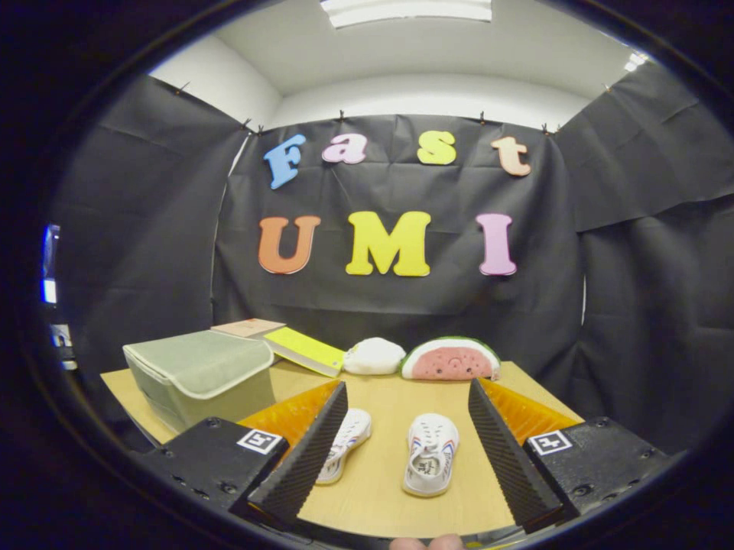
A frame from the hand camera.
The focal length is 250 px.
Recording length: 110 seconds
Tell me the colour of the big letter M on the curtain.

The letter M is yellow.

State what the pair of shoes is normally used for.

They are worn on the feet for walking and protection.

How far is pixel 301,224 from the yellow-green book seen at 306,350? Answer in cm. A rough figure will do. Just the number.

65

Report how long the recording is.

110 seconds

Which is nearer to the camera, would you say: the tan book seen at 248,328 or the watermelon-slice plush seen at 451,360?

watermelon-slice plush

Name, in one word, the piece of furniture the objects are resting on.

Table

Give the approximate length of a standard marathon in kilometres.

About 42 kilometres

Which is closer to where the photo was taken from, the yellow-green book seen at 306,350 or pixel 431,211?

yellow-green book seen at 306,350

